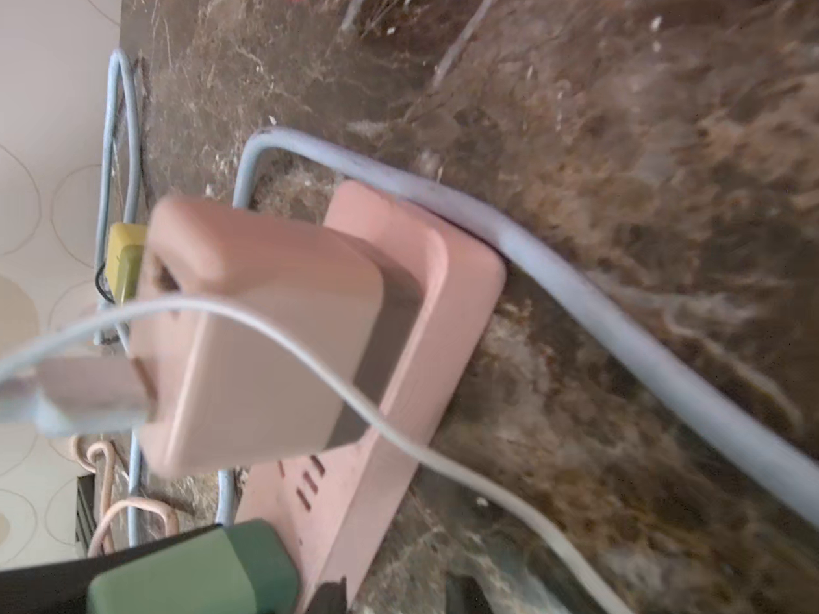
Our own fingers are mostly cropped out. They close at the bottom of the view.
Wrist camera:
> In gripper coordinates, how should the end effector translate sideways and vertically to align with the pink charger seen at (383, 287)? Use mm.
Left: 3 millimeters, up: 61 millimeters.
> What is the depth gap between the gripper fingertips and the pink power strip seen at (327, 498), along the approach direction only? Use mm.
25 millimeters.
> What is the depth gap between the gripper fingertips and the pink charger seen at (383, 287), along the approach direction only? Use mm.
17 millimeters.
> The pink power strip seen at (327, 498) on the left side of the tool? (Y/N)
Y.
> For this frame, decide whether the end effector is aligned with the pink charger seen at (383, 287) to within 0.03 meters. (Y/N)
N.
